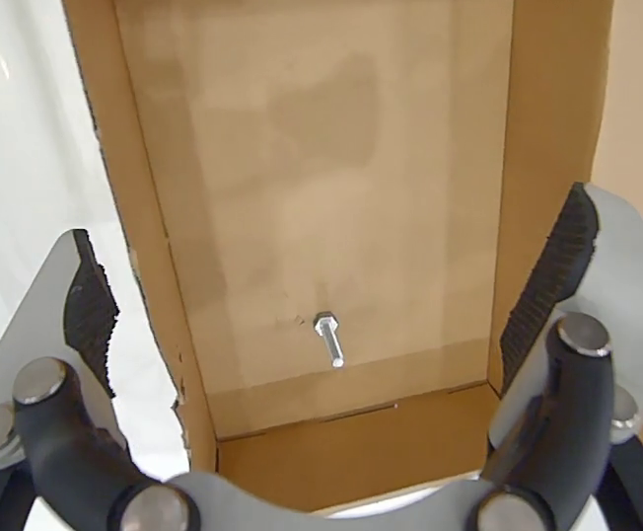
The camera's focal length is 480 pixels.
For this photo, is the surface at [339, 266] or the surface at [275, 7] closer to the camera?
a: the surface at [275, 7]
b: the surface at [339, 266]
a
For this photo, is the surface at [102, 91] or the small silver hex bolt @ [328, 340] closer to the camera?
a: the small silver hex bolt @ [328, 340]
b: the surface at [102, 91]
b
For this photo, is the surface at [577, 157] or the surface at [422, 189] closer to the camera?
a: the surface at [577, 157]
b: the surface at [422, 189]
a
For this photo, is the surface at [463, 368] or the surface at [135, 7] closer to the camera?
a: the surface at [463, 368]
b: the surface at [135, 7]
b
